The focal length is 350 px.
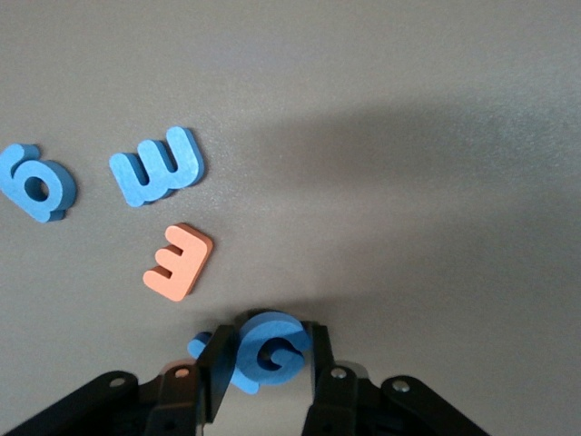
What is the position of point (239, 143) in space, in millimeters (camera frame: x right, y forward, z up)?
(-22, 143, 32)

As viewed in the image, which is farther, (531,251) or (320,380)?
(531,251)

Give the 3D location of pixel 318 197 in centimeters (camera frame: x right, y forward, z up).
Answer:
(1.0, 14.3, 1.0)

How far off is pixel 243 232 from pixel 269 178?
2.5 centimetres

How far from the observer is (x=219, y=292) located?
0.504 ft

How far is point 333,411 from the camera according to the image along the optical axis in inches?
3.55

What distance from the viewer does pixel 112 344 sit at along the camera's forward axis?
6.38 inches

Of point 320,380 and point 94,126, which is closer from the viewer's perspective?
point 320,380

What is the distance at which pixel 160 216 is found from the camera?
0.150 meters

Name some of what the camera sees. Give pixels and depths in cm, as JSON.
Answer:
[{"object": "curved blue letter", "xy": [270, 350], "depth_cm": 14.9}]

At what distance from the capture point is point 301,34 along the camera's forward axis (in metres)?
0.135

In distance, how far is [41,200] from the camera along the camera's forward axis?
14.9 centimetres

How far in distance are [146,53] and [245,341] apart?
0.124 metres

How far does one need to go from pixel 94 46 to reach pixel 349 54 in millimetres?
103

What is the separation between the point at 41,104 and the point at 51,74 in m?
0.013

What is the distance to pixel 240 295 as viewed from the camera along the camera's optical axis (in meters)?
0.153

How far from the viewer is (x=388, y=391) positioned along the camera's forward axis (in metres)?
0.107
